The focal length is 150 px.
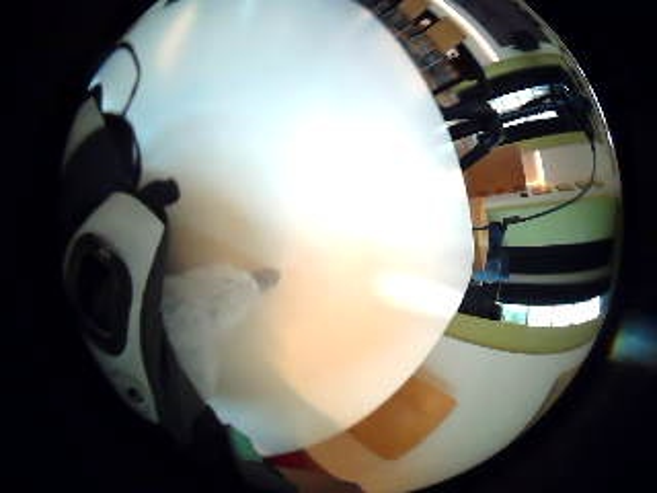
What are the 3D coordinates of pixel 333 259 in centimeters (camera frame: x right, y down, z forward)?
(0.0, 0.8, 5.6)

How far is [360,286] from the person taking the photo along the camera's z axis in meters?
0.06

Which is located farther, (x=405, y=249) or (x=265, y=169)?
(x=405, y=249)

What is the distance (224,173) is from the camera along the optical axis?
0.04m

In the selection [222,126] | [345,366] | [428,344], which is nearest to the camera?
[222,126]

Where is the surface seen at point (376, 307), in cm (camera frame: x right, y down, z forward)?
(2.0, 3.3, 6.7)

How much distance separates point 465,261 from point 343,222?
0.557 ft

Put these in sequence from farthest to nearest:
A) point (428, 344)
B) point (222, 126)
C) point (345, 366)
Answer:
point (428, 344) → point (345, 366) → point (222, 126)

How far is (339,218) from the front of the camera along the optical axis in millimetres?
56

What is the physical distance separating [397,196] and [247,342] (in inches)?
3.41

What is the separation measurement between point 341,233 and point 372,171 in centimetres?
3.0

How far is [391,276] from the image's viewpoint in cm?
7.2

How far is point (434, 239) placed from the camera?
0.09m

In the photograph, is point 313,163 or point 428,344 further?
point 428,344

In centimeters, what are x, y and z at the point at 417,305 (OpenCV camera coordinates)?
(5.3, 4.3, 8.5)

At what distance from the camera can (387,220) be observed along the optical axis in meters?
0.07

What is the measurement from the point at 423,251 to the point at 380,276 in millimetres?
38

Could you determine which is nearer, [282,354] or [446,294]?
[282,354]

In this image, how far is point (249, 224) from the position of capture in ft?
0.14

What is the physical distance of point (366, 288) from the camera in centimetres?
6.4

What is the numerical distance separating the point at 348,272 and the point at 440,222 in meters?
0.09

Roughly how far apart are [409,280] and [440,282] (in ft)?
0.16

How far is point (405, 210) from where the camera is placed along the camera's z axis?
7.4 centimetres
